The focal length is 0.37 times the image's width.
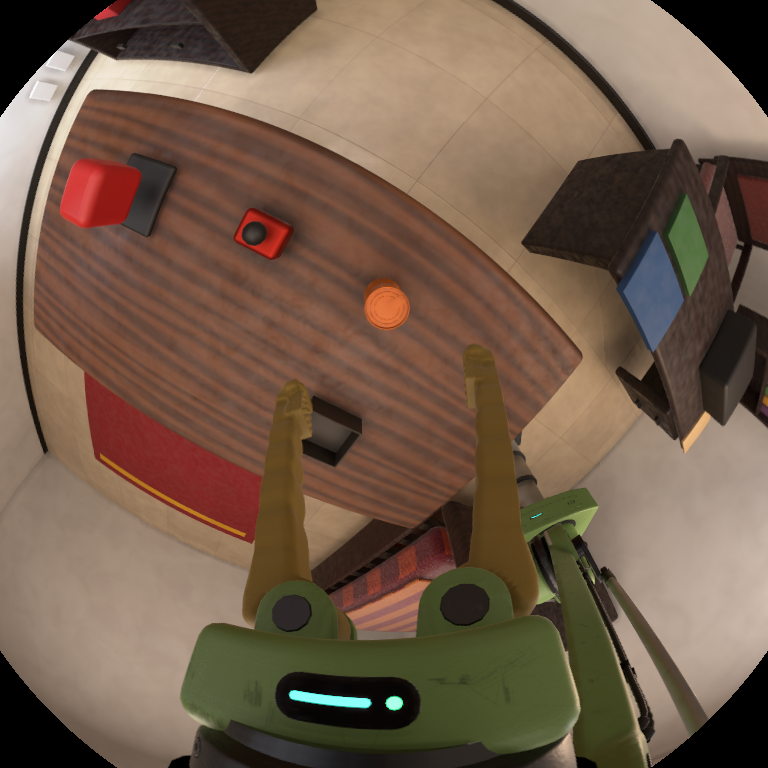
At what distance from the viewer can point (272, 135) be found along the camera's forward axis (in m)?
0.296

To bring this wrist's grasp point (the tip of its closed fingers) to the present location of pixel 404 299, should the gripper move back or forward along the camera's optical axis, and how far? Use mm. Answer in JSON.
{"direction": "forward", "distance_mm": 199}

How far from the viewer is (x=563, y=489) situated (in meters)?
2.146

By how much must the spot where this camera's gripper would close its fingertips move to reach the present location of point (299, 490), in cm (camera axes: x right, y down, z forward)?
(-3.1, 4.2, -7.9)

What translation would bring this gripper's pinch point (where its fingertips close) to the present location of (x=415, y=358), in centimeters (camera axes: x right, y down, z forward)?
(5.7, -4.3, 33.5)

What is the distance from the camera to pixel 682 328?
1.821 feet

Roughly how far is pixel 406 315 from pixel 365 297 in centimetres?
7.3

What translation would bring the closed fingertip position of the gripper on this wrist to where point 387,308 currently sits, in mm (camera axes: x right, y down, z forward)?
(4, -101, 205)

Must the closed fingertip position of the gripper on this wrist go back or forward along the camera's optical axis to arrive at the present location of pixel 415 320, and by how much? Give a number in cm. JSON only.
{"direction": "forward", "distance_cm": 30.0}

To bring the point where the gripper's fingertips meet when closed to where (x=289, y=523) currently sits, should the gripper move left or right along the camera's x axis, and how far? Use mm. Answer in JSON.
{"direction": "left", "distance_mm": 28}

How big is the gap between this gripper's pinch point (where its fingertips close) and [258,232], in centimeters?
29.0

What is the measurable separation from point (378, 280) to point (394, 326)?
91mm

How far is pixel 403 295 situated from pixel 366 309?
0.178 ft

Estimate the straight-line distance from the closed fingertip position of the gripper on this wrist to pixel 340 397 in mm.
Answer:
375

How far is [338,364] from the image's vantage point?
0.503 metres

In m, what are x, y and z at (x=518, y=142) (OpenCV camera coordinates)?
(0.630, -1.132, 0.868)

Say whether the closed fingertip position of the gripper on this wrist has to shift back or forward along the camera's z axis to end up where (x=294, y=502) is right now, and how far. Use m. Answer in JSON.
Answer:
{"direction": "back", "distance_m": 0.090}

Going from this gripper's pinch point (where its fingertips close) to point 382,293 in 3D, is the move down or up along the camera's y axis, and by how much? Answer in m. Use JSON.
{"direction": "up", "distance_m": 0.119}

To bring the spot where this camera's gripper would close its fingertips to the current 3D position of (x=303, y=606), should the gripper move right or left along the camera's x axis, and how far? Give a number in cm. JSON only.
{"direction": "left", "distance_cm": 1.7}

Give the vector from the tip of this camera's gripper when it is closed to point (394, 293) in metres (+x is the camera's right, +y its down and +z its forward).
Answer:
(0.014, -0.120, 0.195)
